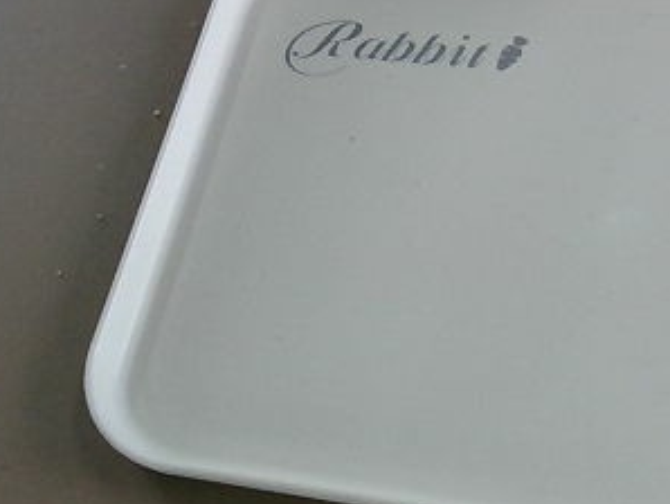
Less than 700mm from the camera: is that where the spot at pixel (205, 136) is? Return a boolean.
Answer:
true
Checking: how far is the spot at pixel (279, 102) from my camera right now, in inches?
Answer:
approx. 14.9in
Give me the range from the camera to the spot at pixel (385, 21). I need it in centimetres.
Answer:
approx. 39.2cm
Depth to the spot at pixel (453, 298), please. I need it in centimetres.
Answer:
approx. 32.9cm
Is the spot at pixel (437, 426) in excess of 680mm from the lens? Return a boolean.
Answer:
false
